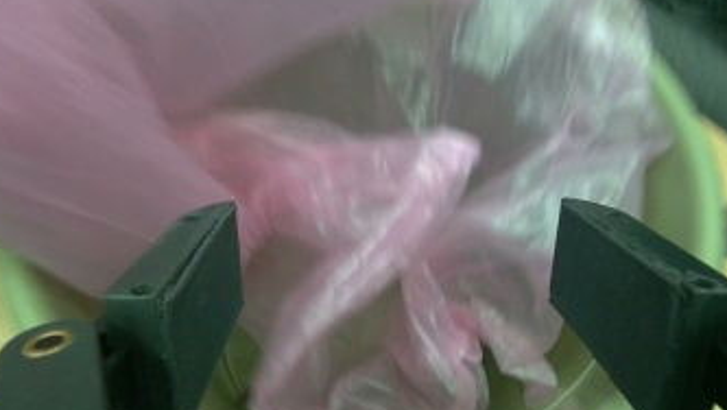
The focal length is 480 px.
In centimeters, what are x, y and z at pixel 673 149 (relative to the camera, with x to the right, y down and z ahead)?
(10.1, -1.8, 15.5)

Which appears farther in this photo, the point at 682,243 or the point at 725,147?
the point at 725,147

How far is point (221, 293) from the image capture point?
0.290ft

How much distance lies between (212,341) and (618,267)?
71mm

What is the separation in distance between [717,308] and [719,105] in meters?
1.622

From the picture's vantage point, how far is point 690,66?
1.419 m

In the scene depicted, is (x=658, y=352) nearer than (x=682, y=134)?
Yes

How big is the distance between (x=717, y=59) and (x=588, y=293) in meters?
1.760

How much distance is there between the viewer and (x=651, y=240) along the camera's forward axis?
0.265ft

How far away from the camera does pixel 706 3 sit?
1563 millimetres

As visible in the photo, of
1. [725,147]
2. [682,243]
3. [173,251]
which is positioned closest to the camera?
[173,251]

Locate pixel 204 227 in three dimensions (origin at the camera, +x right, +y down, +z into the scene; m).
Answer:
(-0.029, 0.004, 0.086)

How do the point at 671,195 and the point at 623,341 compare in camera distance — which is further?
the point at 671,195

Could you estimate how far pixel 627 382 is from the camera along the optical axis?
0.078 meters

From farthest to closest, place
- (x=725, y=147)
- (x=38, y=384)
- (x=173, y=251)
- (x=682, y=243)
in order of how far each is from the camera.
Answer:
(x=725, y=147) > (x=682, y=243) > (x=173, y=251) > (x=38, y=384)

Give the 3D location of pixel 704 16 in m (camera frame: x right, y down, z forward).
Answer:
(1.117, -0.620, 1.545)

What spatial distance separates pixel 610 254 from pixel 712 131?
437mm

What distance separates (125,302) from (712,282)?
3.20 inches

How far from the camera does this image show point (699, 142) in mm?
148

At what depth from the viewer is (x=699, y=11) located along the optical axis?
155.3cm

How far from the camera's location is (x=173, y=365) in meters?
0.067

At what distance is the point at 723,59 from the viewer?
1438mm

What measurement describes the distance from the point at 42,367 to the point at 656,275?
8.4cm
